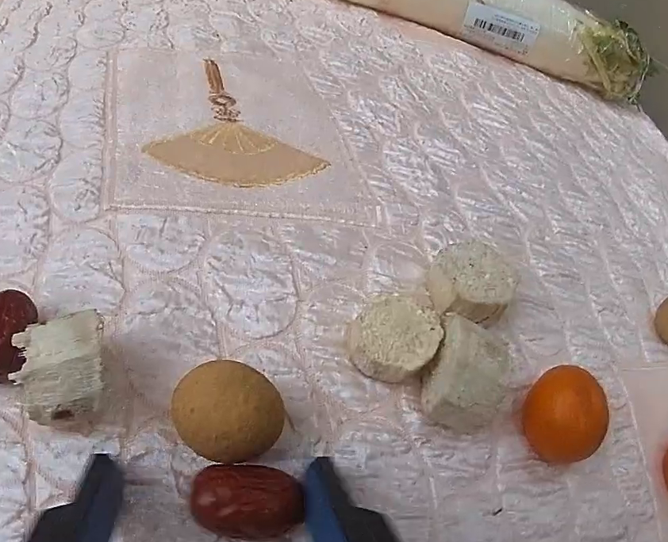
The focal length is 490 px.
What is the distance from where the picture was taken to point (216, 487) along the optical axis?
0.337ft

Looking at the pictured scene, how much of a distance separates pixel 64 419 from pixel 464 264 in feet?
0.45

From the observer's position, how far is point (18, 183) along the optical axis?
159mm

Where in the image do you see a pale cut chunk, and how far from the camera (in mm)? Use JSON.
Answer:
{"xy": [64, 367], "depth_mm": 100}

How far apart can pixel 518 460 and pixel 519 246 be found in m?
0.10

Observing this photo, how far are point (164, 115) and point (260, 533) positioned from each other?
0.18 meters

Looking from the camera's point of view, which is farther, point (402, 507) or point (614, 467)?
point (614, 467)

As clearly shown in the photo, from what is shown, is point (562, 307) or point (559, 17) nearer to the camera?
point (562, 307)

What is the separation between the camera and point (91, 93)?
20.3 cm

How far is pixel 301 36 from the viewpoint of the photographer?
0.28 meters

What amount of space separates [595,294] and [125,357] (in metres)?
0.20

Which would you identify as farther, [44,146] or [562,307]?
[562,307]

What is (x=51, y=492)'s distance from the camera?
0.10 metres

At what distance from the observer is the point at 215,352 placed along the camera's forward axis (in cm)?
13.8

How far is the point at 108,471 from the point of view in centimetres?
9.6

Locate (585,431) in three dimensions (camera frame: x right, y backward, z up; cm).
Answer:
(8.3, -13.5, -4.5)

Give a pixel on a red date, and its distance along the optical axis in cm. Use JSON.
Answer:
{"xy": [247, 501], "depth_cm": 10.2}

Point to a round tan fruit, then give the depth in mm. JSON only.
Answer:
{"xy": [228, 410], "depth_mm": 108}

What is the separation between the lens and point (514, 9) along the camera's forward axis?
316 millimetres

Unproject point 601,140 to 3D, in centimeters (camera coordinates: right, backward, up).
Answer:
(20.9, -32.6, 10.5)

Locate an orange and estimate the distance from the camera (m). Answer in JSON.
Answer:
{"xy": [565, 413], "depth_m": 0.136}
